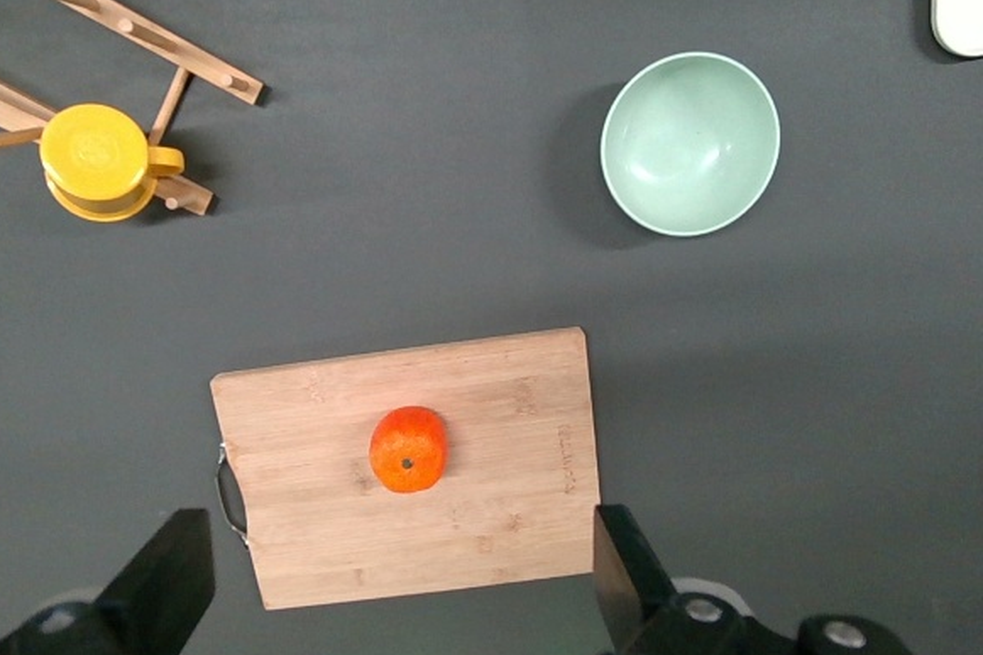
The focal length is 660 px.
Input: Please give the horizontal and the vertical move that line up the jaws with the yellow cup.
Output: Roughly 22.5 cm to the left and 12.9 cm up.
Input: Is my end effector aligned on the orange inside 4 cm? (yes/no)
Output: No.
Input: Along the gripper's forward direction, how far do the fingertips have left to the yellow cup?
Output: Around 29.0 cm forward.
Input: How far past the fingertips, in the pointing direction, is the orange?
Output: It's 35.9 cm.
